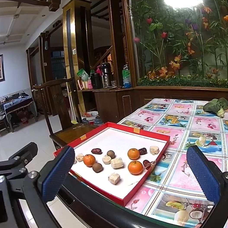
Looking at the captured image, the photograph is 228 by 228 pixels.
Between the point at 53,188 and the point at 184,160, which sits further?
the point at 184,160

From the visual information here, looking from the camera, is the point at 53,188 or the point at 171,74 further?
the point at 171,74

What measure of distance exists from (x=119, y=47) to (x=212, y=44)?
4.134 feet

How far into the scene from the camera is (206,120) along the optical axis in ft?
1.597

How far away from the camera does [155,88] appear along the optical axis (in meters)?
1.506

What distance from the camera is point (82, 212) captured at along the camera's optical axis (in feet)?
0.710

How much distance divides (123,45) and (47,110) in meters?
3.096

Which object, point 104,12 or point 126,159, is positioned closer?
point 126,159

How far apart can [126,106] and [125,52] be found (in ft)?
2.699

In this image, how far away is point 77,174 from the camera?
0.282 meters

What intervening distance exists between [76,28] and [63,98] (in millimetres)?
1530

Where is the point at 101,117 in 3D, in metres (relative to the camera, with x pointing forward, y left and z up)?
(2.058, 0.196, -0.045)

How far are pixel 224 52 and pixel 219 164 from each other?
141.6 centimetres

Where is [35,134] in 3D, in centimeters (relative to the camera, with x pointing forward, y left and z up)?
(256.6, 175.1, -45.9)

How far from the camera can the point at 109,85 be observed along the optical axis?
2.065 meters

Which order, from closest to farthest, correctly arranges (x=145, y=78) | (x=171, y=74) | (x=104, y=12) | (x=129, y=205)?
(x=129, y=205), (x=171, y=74), (x=145, y=78), (x=104, y=12)

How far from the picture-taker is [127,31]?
1511 millimetres

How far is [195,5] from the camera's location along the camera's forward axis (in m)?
0.913

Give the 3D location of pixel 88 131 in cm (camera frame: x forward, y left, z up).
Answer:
(123.3, 24.4, -16.1)

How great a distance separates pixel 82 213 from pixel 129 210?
99 mm

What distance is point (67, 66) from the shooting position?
7.700 ft

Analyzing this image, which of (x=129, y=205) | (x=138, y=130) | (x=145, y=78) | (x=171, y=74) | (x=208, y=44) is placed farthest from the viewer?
(x=145, y=78)

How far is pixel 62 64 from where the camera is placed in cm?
457.8
